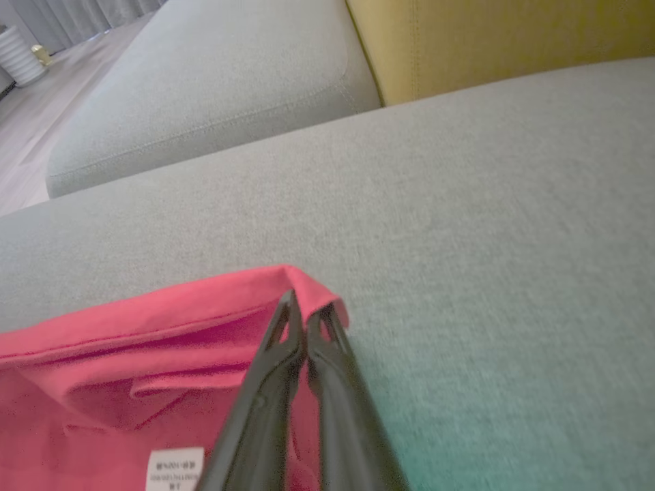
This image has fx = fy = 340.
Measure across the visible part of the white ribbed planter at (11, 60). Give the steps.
Real size ≈ 26.9 cm
Edges: (2, 67), (29, 48)
Size in pixels = sqrt((29 - 2)^2 + (67 - 48)^2) = 33 px
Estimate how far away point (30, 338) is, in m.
0.146
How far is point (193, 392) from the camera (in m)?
0.157
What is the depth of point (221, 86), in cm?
48.4
